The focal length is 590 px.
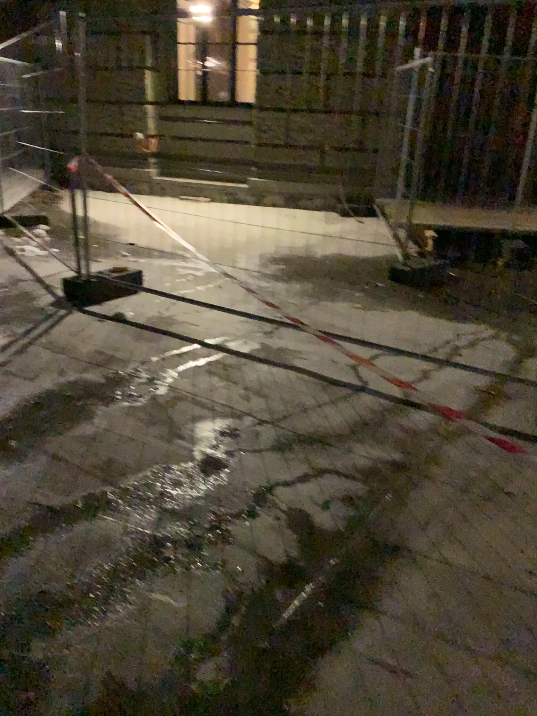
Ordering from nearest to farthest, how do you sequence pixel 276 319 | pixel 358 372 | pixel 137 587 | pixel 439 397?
pixel 137 587, pixel 439 397, pixel 358 372, pixel 276 319

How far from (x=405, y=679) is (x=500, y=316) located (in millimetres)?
3795

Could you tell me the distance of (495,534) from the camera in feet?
7.19

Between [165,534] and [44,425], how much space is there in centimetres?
99

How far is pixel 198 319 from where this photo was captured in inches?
167

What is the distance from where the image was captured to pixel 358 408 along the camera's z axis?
3.12m

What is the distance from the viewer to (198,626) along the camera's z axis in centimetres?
171

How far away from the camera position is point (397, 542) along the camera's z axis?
211cm

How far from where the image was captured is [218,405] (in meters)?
3.06

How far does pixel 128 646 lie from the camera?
1.62 meters

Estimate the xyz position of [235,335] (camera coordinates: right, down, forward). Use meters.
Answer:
(-0.22, -0.10, 3.98)

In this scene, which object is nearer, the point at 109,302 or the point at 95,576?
the point at 95,576

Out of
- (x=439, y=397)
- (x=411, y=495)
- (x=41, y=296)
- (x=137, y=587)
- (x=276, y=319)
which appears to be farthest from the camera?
(x=41, y=296)

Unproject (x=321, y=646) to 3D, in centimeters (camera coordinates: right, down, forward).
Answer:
(15, 84, 168)

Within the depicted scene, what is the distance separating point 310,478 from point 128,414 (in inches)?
39.1

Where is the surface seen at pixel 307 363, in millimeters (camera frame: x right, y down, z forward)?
(245, 82, 3617)

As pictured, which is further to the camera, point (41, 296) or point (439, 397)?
point (41, 296)

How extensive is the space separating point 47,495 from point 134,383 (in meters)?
1.07

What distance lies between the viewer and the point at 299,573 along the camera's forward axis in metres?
1.95

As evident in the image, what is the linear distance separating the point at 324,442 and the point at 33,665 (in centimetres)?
154

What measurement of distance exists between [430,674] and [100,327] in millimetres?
3076

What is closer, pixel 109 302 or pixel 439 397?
pixel 439 397

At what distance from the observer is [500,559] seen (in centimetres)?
206
